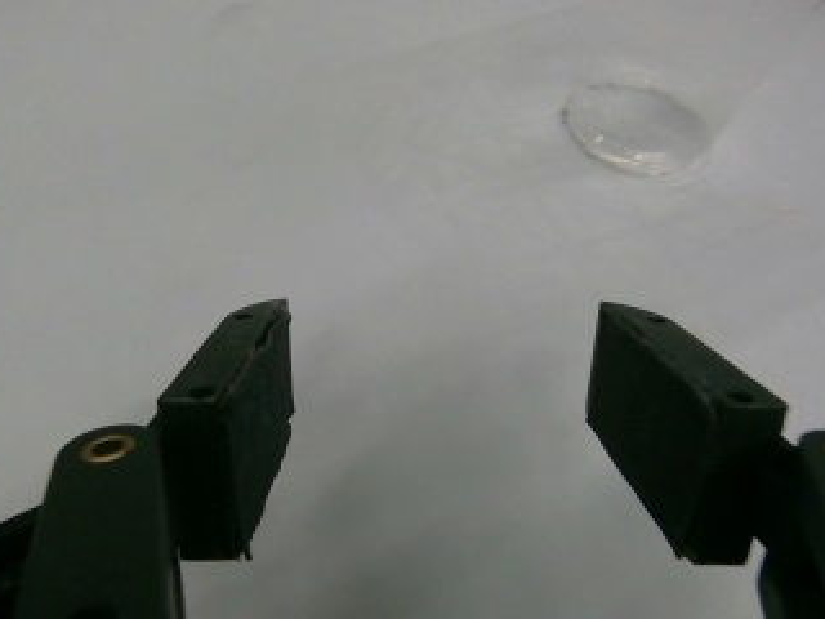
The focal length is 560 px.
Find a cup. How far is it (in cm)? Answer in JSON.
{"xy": [635, 125], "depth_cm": 19.0}
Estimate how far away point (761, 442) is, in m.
0.07
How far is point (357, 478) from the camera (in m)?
0.12
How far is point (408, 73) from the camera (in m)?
0.20
